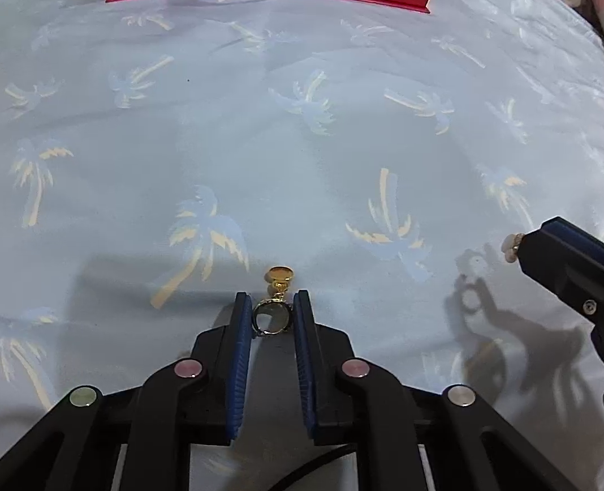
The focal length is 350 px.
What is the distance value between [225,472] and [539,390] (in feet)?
0.47

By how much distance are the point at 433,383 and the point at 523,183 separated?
14.2 centimetres

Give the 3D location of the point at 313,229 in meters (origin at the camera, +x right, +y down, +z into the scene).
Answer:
(0.005, -0.007, 0.150)

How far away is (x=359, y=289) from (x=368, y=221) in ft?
0.11

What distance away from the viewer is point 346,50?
220 mm

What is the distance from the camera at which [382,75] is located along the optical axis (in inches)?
8.32

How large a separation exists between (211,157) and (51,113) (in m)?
0.11

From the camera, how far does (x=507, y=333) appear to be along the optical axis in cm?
14.1

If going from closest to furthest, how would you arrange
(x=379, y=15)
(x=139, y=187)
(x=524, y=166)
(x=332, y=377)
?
(x=332, y=377), (x=139, y=187), (x=524, y=166), (x=379, y=15)

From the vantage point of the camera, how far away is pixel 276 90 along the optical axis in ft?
0.61

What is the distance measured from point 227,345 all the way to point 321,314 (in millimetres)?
50

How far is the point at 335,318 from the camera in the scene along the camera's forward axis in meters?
0.13

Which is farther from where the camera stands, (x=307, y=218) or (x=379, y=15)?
(x=379, y=15)

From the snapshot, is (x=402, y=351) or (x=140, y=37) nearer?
(x=402, y=351)

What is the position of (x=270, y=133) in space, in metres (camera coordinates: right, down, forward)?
(-0.016, -0.057, 0.171)

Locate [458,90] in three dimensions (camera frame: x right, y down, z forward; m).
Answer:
(0.119, -0.111, 0.221)

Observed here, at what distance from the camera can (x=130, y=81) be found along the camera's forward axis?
0.18m

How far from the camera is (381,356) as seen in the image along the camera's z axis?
12.9 centimetres

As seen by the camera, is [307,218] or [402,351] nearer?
[402,351]

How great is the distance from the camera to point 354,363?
83mm

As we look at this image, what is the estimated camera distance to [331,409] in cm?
7.4

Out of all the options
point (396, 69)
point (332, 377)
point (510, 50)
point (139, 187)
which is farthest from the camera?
point (510, 50)

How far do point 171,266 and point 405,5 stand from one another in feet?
1.09
